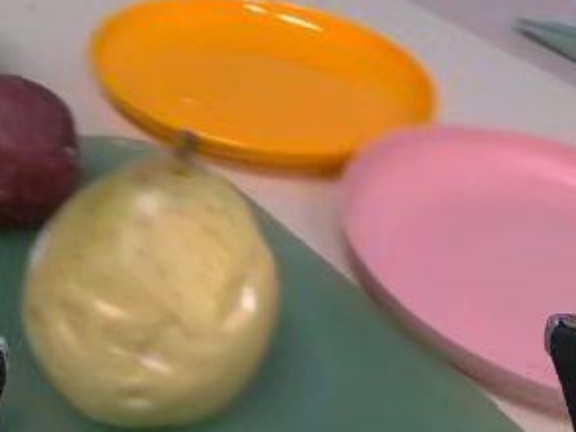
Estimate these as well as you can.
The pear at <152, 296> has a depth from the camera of 19.8 cm.
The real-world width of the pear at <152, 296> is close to 7.1 cm.
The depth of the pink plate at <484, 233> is 35.9 cm.
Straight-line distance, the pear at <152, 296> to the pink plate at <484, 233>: 21.7 cm.
